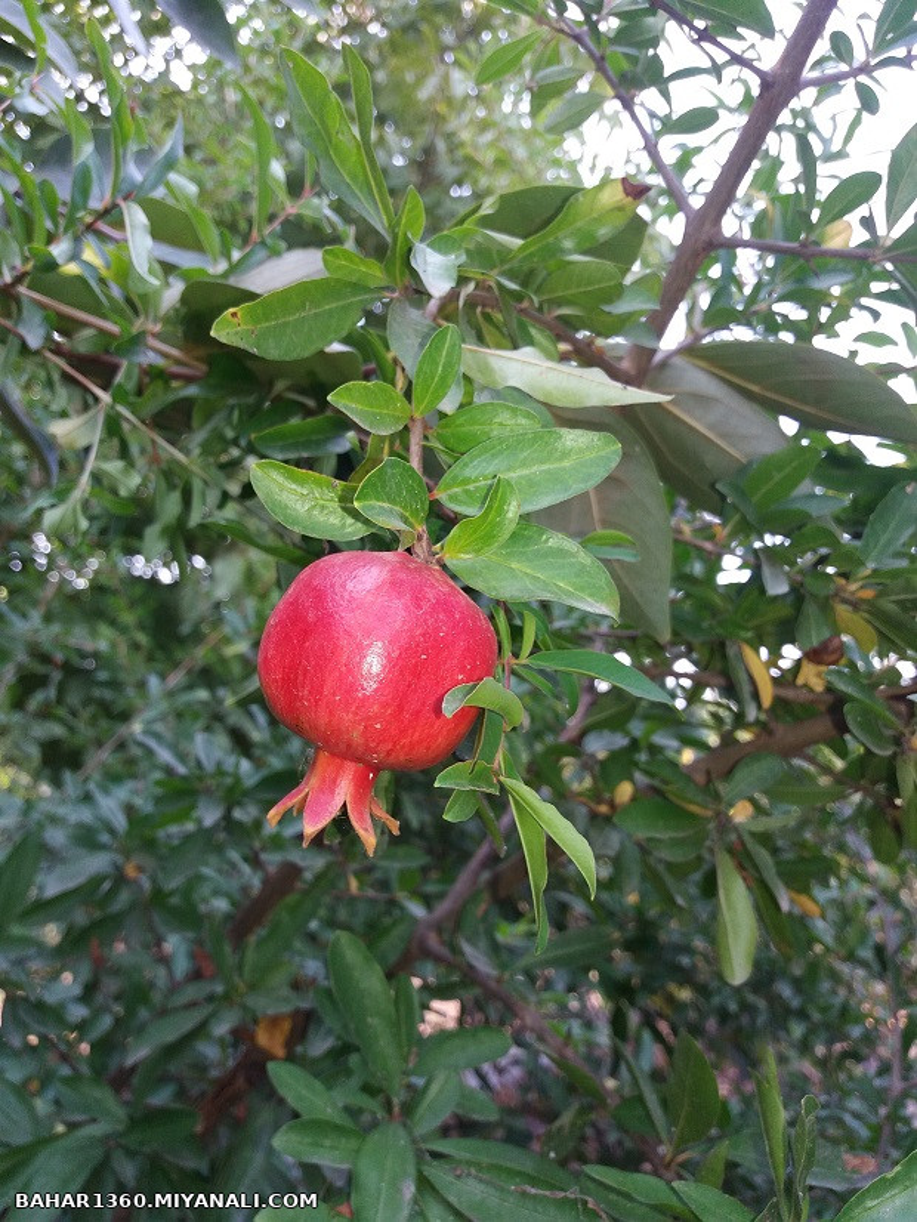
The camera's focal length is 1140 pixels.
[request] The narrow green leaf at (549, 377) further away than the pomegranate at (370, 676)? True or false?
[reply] true
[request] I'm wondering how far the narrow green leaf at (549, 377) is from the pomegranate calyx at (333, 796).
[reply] 15.7 centimetres
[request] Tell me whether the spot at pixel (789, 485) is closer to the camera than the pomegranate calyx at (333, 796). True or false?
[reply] false
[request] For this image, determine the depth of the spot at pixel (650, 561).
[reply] 50.2 centimetres
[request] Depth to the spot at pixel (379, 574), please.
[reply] 33.8 centimetres
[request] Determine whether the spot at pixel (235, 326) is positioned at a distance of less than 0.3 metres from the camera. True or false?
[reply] false
